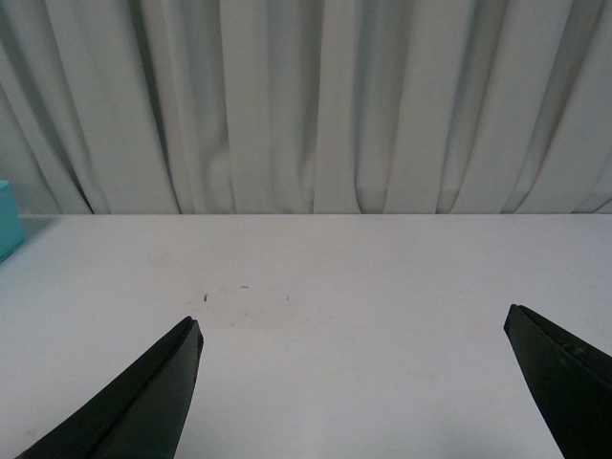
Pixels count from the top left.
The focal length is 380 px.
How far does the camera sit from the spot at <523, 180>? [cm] The depth is 63.0 centimetres.
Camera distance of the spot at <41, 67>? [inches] It's roughly 21.4 inches from the lens.
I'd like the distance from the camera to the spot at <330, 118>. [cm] Approximately 56.7 centimetres.
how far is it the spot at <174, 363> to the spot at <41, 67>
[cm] About 63.8 centimetres, straight-line.
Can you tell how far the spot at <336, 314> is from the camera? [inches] Roughly 18.9 inches from the viewpoint.
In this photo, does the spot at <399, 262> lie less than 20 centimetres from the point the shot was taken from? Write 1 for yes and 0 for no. 0
